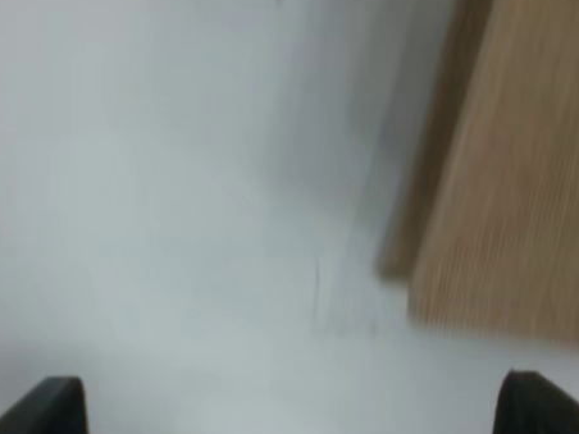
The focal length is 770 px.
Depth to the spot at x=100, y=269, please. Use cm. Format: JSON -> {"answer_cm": 37.9}
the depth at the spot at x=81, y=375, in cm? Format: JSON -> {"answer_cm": 38.7}
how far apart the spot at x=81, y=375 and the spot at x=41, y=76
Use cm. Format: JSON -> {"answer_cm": 14.8}
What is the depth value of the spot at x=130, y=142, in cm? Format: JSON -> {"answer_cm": 37.0}
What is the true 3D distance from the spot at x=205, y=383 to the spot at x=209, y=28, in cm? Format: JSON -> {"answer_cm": 17.5}
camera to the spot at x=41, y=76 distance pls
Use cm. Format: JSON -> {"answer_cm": 36.1}
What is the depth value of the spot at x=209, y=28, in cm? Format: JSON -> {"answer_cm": 36.3}
